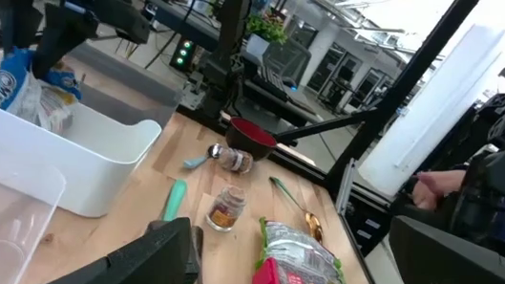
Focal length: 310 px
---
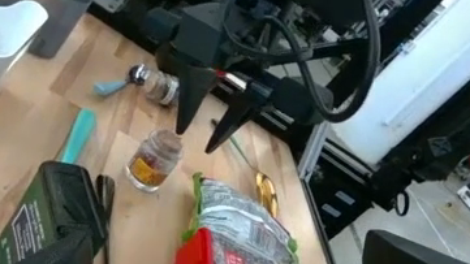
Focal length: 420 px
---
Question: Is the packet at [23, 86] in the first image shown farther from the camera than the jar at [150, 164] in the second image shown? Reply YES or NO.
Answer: NO.

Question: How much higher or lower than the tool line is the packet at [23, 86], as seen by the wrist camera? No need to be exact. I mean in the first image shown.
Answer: Up: 0.03 meters.

